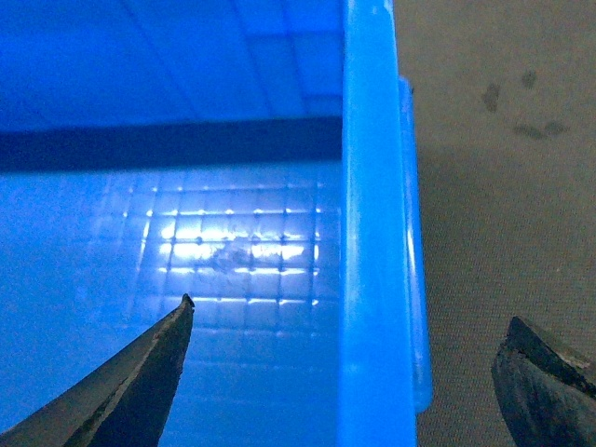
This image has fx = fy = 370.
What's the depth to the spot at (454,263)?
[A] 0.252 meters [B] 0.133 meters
A
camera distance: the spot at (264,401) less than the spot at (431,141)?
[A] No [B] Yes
B
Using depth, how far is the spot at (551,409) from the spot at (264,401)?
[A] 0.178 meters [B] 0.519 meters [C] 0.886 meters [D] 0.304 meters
A
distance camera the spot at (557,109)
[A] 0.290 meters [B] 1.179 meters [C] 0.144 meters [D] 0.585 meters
A
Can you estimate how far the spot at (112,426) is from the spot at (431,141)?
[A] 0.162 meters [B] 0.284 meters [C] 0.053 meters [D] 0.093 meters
B
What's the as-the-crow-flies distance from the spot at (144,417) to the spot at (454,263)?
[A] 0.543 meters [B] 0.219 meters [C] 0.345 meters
B
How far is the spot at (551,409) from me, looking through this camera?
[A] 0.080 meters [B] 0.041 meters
A
